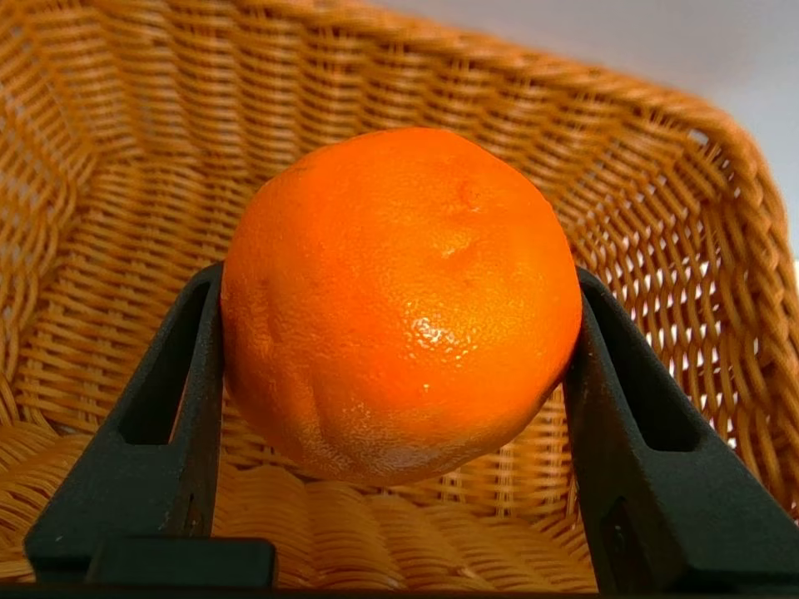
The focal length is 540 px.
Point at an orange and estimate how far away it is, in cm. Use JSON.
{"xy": [403, 300], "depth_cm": 8.3}
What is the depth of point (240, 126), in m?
0.230
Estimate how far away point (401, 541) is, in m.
0.171
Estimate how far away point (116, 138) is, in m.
0.236
